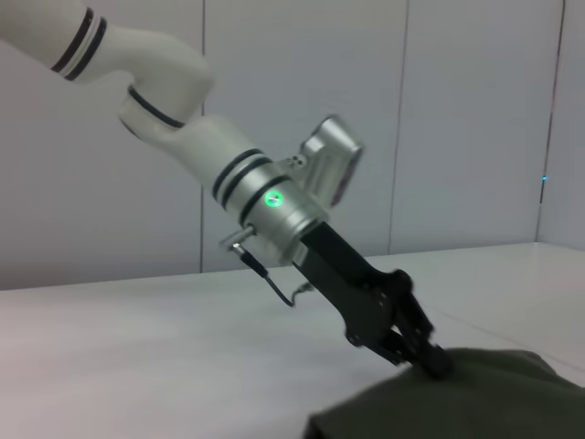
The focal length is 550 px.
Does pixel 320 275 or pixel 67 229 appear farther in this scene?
pixel 67 229

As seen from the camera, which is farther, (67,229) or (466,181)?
(466,181)

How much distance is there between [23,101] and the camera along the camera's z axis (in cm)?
78.2

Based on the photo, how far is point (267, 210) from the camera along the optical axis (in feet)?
1.575

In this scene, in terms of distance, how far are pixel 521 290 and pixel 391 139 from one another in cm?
37.9

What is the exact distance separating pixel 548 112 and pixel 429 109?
323 mm

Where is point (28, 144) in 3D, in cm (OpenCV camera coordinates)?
(-38.3, -10.7, 79.4)

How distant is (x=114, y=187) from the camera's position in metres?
0.856

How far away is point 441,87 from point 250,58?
0.408 m

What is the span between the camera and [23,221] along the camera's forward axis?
2.649 feet

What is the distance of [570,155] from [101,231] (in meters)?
0.964

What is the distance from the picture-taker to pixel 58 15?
1.480ft

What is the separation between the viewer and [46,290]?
2.506ft

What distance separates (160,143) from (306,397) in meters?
0.268

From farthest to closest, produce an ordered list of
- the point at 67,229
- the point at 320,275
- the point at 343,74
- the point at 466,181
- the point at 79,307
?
the point at 466,181 > the point at 343,74 > the point at 67,229 > the point at 79,307 > the point at 320,275

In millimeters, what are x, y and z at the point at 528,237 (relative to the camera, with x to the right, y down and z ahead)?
(530, 39, 1284)

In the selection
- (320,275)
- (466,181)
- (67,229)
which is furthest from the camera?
(466,181)

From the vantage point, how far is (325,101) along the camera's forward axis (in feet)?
3.276

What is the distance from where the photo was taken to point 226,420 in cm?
43.4

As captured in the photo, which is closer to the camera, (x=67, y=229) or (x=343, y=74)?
(x=67, y=229)

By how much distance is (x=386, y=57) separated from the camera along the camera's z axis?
1.037 m

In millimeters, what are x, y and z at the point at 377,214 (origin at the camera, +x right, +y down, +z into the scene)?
(156, -12, 1096)

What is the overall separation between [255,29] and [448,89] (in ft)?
1.388
